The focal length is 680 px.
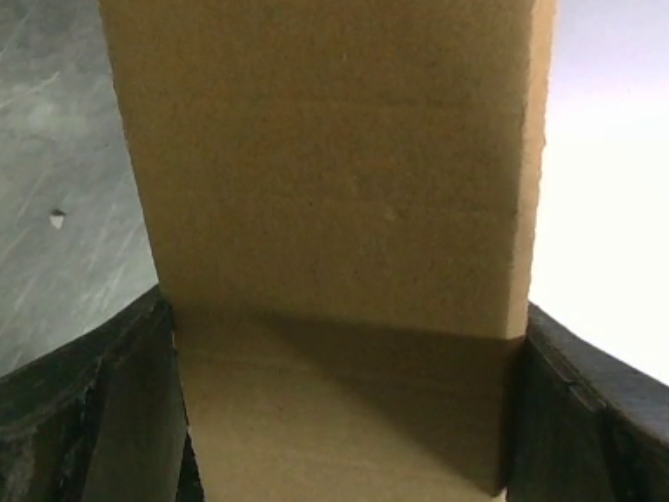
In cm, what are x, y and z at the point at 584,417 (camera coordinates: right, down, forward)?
(3.1, 2.0, 8.4)

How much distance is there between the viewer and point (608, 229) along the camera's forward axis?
719 mm

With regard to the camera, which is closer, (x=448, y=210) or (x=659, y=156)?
(x=448, y=210)

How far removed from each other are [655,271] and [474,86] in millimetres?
711

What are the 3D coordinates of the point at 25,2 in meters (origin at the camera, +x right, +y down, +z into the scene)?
(-0.114, -0.091, 0.246)

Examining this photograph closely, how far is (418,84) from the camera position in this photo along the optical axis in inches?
3.59

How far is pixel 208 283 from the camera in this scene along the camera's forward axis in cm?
11.9

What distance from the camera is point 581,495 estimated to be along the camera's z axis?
8.7 cm

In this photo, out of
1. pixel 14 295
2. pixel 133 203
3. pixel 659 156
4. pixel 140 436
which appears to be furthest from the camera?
pixel 659 156

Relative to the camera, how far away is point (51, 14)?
26.4 centimetres

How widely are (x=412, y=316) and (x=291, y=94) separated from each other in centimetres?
4.1

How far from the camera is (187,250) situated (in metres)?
0.117

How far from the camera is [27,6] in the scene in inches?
9.78

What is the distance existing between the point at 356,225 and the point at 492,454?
0.050 meters

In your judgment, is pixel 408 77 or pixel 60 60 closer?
pixel 408 77

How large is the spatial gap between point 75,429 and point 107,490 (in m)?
0.014

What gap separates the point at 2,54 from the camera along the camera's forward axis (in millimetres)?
249

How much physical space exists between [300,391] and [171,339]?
26 mm

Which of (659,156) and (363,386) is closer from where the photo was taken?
(363,386)

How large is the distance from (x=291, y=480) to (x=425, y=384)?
4.1 cm

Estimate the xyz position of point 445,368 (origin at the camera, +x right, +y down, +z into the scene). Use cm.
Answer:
(1.9, 2.0, 11.6)

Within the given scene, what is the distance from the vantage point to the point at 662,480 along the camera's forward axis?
0.064 metres

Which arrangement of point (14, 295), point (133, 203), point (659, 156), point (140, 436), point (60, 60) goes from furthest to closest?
point (659, 156), point (133, 203), point (14, 295), point (60, 60), point (140, 436)
